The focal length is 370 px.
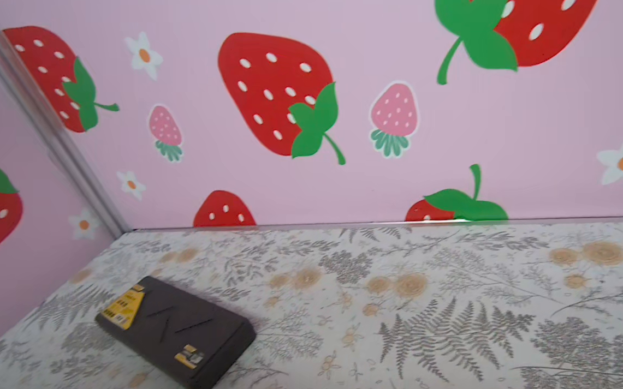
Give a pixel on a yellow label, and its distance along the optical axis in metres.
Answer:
(123, 307), 0.536 metres

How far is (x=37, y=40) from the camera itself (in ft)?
2.304

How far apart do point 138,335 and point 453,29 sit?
1.680 feet

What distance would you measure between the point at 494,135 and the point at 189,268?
500 millimetres

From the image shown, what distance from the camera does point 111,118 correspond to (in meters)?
0.727

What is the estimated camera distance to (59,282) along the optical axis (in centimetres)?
77.3

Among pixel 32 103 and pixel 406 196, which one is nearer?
pixel 406 196

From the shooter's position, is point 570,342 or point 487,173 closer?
point 570,342

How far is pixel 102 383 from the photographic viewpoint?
1.513 feet

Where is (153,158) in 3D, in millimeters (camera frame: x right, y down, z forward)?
(-286, -57, 735)

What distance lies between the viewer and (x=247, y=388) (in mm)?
379

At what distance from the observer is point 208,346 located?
16.27 inches

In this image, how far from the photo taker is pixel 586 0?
35.6cm

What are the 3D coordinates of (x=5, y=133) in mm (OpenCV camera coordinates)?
(-528, -92, 735)

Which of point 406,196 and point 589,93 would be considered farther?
point 406,196

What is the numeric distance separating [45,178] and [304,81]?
564mm

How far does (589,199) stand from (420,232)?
221mm

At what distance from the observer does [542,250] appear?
398mm
